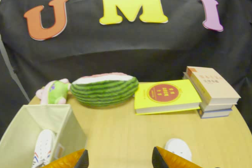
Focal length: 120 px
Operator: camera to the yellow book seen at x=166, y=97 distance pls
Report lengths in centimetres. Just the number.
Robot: 47.8
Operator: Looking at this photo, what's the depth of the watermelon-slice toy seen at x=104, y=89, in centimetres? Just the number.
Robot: 45.9
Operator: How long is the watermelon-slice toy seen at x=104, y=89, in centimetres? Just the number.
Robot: 28.1
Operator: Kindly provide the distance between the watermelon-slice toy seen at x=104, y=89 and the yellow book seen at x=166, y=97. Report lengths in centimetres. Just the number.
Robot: 25.2
